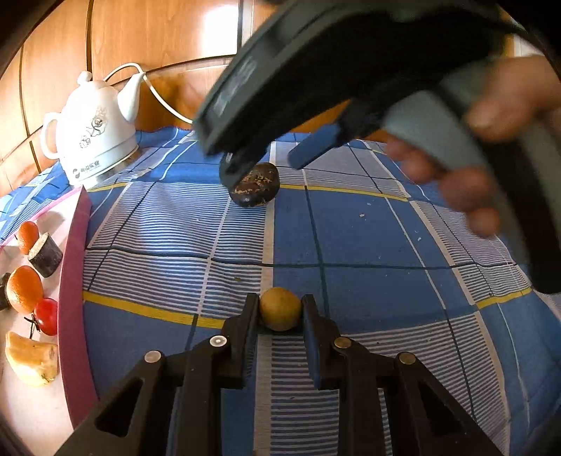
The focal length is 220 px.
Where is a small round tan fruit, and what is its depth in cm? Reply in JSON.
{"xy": [279, 306], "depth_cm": 10.4}
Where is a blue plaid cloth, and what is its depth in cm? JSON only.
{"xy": [394, 265], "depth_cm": 15.2}
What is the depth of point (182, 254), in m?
0.14
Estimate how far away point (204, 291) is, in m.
0.12
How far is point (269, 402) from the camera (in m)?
0.08
